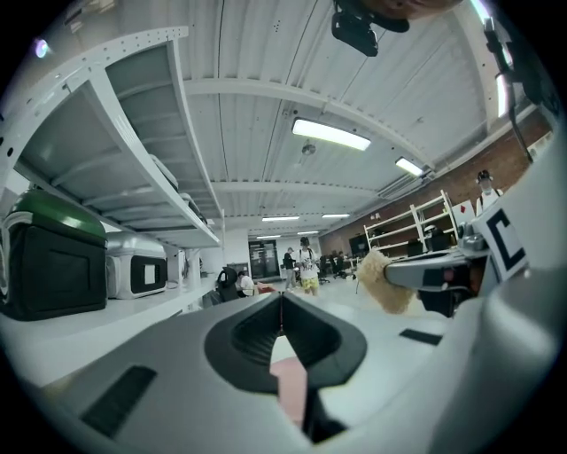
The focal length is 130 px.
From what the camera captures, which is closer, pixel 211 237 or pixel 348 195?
pixel 211 237

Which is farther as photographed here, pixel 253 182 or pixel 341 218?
pixel 341 218

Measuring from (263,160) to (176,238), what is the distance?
1.904 meters

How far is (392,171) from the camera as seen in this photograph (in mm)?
2829

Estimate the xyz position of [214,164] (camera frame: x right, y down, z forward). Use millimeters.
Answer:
(-1196, -1131, 2133)

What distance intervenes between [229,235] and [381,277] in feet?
18.034

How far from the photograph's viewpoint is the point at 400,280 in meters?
0.125

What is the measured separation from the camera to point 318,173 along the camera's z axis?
2832 millimetres

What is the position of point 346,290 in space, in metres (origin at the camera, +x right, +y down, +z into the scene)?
(1.913, 1.849, 3.504)

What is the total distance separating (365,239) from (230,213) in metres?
5.066

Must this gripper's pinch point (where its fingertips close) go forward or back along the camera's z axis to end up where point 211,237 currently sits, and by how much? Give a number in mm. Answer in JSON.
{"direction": "forward", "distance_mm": 988}

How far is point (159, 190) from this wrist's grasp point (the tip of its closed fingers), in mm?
535

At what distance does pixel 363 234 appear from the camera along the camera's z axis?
4.875 meters

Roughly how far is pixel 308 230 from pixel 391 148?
4002 millimetres

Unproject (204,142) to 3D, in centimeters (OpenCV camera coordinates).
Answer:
(-115.2, -127.1, 164.0)

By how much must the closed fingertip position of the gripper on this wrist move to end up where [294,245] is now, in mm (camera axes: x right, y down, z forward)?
(541, 701, 5534)

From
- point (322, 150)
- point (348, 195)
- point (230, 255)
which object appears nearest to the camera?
point (322, 150)

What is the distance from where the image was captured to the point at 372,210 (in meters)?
4.734

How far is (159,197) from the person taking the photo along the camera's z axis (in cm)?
43.8

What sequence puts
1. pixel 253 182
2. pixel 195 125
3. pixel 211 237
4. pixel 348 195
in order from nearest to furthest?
pixel 211 237, pixel 195 125, pixel 253 182, pixel 348 195

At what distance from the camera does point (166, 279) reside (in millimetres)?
523

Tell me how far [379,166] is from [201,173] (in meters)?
3.584

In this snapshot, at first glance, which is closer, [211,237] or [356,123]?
[211,237]

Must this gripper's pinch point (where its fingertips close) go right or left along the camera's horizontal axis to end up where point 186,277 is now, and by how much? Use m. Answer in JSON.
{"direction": "left", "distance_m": 1.289}

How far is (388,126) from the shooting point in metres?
1.560

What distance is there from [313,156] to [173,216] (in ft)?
7.899

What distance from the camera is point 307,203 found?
4.321 metres
